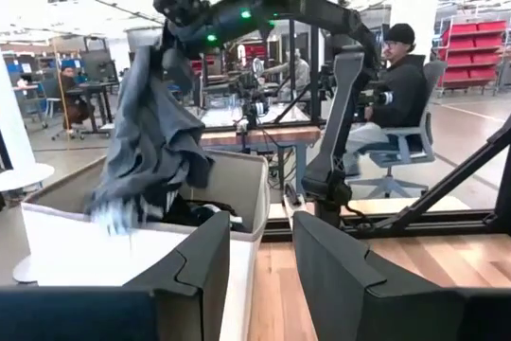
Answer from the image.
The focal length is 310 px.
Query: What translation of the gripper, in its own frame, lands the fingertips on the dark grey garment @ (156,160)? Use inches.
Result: 4.2in to the left, then 2.2in down, then 9.9in forward
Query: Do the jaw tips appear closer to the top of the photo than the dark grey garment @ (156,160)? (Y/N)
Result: N
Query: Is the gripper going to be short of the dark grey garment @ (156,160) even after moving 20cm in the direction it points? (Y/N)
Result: Y
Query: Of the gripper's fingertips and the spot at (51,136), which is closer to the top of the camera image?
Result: the spot at (51,136)
